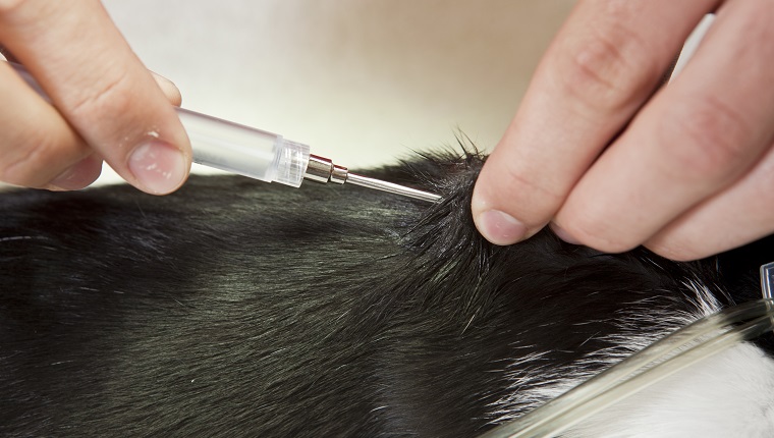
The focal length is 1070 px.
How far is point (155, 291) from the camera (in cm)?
23.6
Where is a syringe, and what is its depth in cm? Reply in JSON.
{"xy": [263, 154], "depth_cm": 22.5}
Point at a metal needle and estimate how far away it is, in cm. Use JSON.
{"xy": [344, 175], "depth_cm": 23.1}
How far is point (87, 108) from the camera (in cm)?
20.3
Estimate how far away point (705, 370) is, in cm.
21.8
